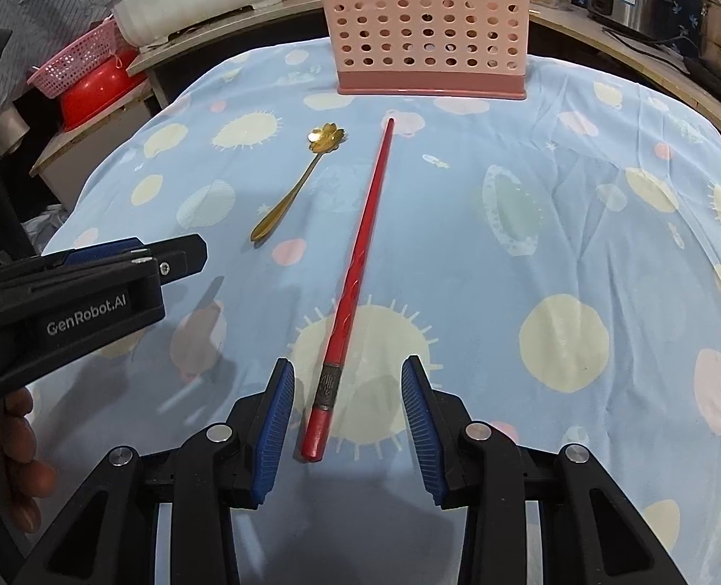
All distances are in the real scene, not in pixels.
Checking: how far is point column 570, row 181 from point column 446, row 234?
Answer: The distance is about 0.106m.
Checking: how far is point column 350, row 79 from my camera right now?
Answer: That's 0.282m.
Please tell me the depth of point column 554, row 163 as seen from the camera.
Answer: 0.200m from the camera.
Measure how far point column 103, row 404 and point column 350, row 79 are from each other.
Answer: The distance is about 0.330m.
